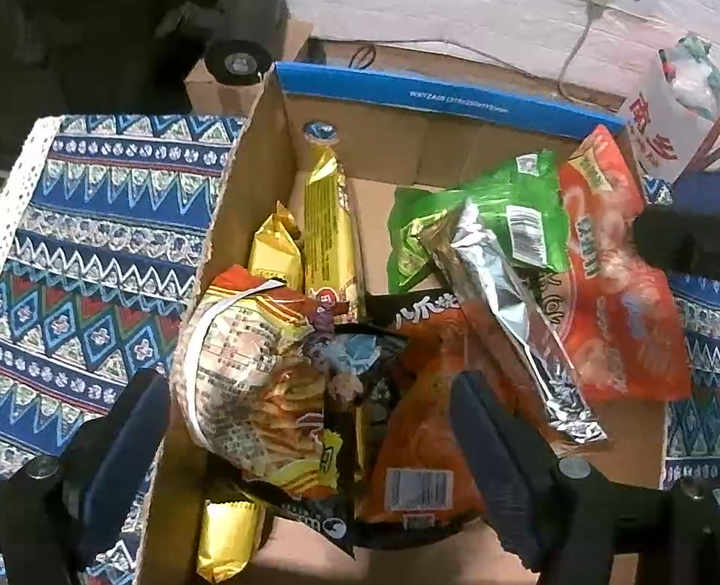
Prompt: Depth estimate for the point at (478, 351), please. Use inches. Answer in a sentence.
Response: The point at (478, 351) sits about 8.9 inches away.

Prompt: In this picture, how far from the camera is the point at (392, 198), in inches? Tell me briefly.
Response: Approximately 13.2 inches.

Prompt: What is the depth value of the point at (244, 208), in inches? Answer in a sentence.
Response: It's 9.3 inches away.

